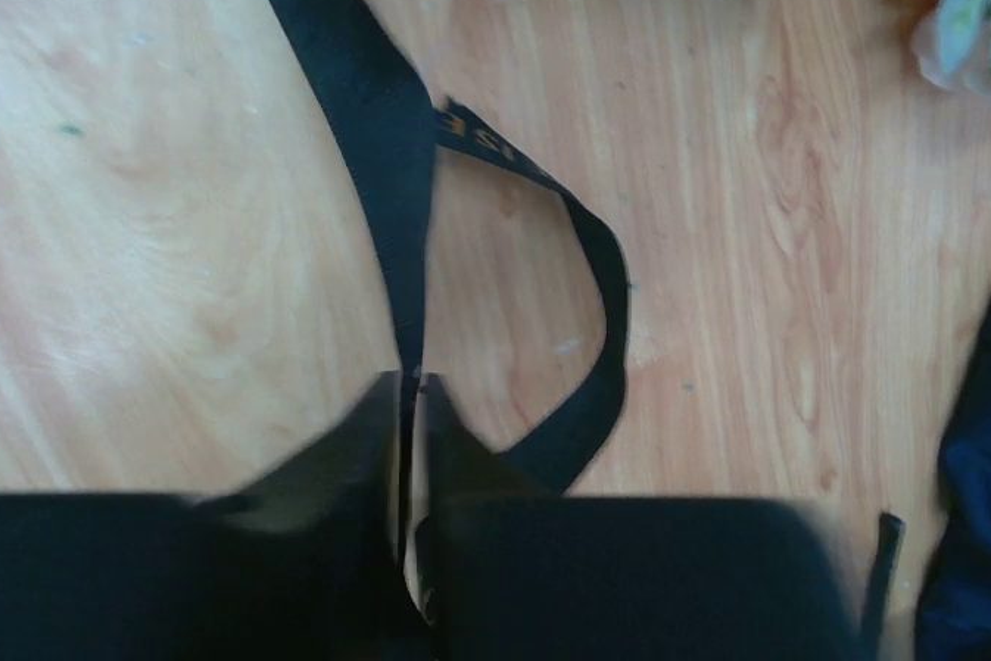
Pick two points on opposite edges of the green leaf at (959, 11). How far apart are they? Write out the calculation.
Real size: about 1.4 cm
Opposite edges: (939, 3), (984, 21)
Apparent size = sqrt((984 - 939)^2 + (21 - 3)^2) = 48 px
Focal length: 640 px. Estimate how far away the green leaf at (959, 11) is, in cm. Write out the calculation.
Depth = focal length * real size / apparent size = 640 * 1.4 / 48 = 18.7 cm
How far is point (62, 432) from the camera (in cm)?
16.6
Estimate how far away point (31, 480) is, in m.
0.166
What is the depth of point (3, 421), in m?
0.161
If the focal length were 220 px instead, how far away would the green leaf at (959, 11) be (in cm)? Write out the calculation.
Depth = focal length * real size / apparent size = 220 * 1.4 / 48 = 6.4 cm
